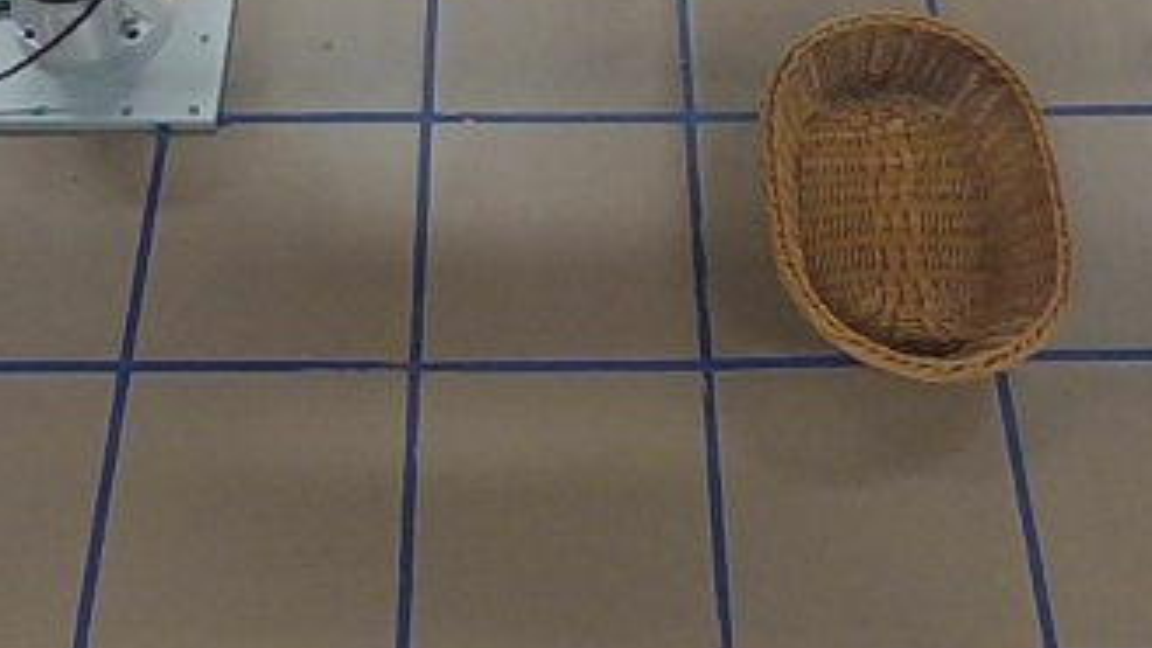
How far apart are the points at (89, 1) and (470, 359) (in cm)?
46.0
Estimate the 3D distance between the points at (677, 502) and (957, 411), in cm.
24.1
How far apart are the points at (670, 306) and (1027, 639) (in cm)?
37.0
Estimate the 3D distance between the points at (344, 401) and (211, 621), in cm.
19.4
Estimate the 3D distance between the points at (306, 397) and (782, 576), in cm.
40.4
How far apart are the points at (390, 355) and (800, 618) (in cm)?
38.4
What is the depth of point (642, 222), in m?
1.127
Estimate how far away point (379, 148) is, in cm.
116.9
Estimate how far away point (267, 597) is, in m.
0.976
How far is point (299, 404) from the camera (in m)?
1.052
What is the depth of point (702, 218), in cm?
113.0
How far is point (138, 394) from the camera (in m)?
1.055
